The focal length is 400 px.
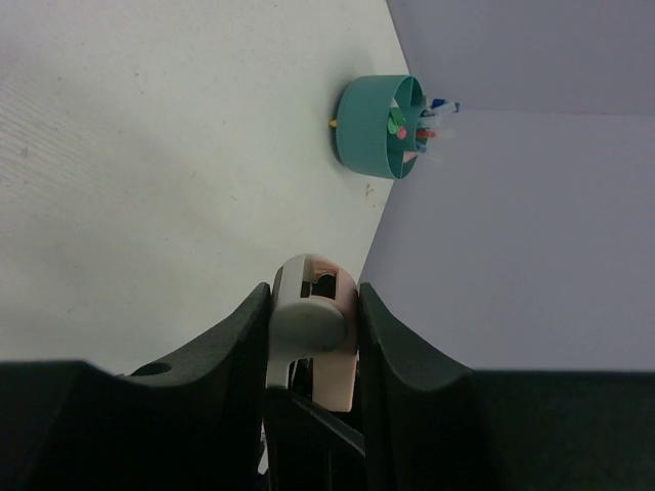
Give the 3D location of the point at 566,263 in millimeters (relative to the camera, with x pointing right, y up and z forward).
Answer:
(417, -27, 710)

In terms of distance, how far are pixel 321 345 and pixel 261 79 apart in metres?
0.387

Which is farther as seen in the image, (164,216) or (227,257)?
(227,257)

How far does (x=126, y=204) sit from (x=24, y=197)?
0.245 feet

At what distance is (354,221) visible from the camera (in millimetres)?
717

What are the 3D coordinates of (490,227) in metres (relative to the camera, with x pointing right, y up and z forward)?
(0.309, 0.041, 0.783)

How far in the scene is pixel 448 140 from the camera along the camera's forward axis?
88.5 cm

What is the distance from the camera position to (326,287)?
140 mm

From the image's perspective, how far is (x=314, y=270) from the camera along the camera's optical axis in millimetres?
145

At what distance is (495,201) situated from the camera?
2.619 feet

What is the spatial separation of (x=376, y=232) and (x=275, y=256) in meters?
0.320

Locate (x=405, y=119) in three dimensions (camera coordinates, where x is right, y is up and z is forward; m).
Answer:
(0.101, 0.181, 0.557)

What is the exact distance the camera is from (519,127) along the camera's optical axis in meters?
0.834

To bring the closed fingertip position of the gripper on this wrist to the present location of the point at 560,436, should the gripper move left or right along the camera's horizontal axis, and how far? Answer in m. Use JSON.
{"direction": "right", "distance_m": 0.026}

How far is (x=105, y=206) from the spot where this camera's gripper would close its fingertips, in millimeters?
254

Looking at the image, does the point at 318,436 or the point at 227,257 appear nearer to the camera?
the point at 318,436

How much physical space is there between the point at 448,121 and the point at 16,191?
83.2 centimetres

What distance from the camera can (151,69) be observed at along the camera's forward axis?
329 mm

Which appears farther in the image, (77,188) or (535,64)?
(535,64)

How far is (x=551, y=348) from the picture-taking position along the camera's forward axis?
0.674 m

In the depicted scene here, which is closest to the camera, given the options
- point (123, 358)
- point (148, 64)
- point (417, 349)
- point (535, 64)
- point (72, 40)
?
point (417, 349)

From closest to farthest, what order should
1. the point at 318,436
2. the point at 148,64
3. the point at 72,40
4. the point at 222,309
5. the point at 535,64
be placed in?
the point at 318,436 < the point at 72,40 < the point at 148,64 < the point at 222,309 < the point at 535,64

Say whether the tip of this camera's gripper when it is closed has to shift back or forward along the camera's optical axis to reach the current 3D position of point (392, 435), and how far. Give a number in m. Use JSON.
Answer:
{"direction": "back", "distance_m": 0.080}

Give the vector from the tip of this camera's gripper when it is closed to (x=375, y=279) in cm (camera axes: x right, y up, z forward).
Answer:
(9.4, -4.0, 68.4)

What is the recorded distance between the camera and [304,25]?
0.483 m

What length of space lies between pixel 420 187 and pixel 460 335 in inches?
12.79

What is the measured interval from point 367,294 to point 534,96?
0.808 metres
